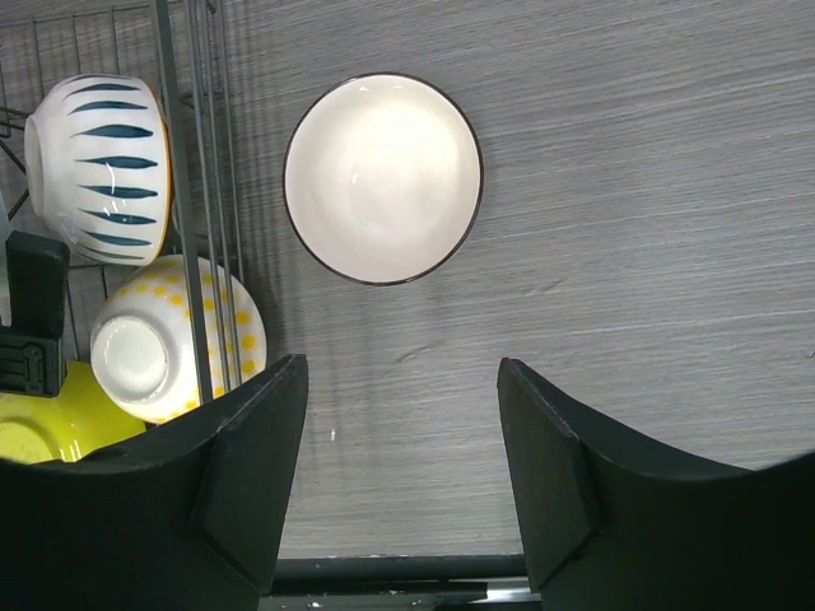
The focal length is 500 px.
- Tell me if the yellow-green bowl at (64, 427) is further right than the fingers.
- no
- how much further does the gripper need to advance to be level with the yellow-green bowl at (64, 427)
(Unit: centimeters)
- roughly 5.9 cm
